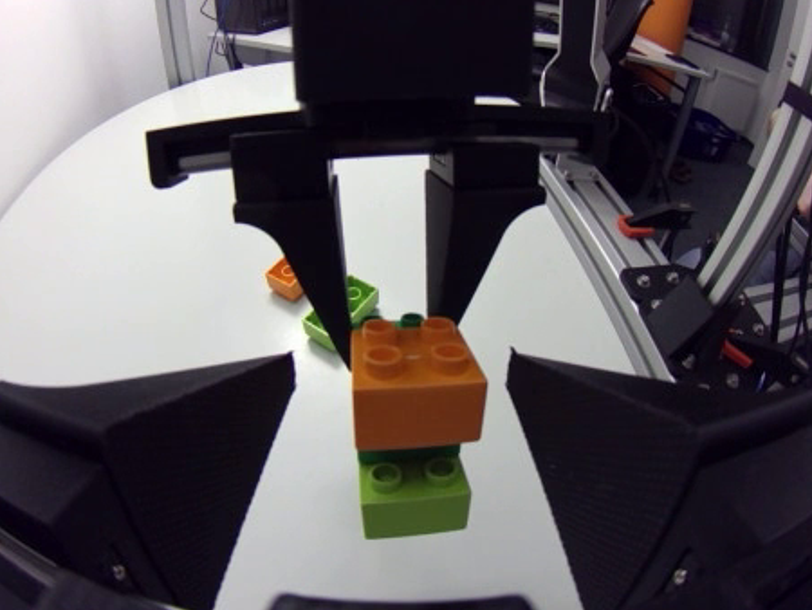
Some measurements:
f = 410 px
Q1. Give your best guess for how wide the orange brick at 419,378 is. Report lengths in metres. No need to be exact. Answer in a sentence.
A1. Side to side, the width of the orange brick at 419,378 is about 0.03 metres.

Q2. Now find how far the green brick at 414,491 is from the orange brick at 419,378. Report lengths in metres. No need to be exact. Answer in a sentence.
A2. A straight line from the orange brick at 419,378 to the green brick at 414,491 would be 0.06 metres long.

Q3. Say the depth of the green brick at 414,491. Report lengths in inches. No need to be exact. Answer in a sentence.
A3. The green brick at 414,491 appears at a camera distance of 5 inches.

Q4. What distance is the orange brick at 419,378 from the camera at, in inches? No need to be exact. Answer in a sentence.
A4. Relative to the camera, the orange brick at 419,378 sits at a depth of 4 inches.

